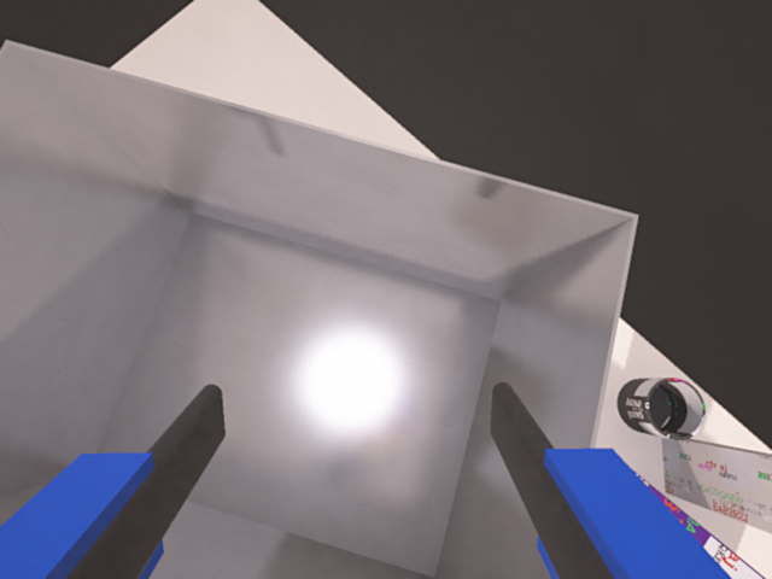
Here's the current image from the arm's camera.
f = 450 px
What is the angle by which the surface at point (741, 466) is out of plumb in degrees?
0
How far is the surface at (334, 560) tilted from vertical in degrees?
0
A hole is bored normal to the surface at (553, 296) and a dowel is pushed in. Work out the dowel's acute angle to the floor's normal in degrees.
90
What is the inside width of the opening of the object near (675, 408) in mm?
49
